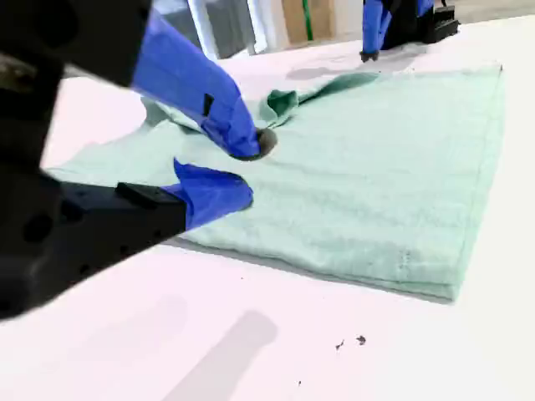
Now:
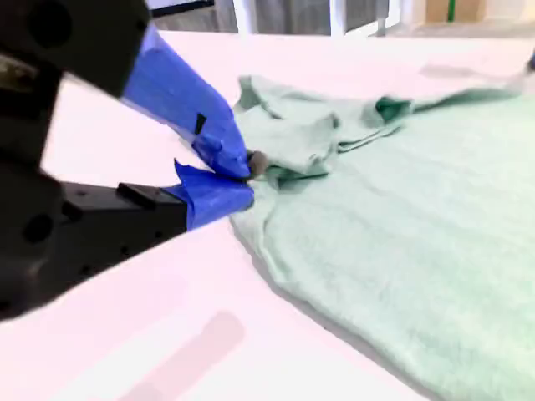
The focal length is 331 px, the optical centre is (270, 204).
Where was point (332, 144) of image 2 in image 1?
hidden
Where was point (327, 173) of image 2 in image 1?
hidden
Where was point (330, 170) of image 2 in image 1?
hidden
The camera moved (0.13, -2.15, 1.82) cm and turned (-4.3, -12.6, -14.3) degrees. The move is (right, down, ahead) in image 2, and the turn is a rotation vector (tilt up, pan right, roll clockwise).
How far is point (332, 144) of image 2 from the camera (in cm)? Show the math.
In image 1: hidden, so can't triangulate
Depth by eye ~ 19.8 cm
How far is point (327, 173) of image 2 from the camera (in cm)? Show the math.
In image 1: hidden, so can't triangulate
Depth by eye ~ 18.1 cm
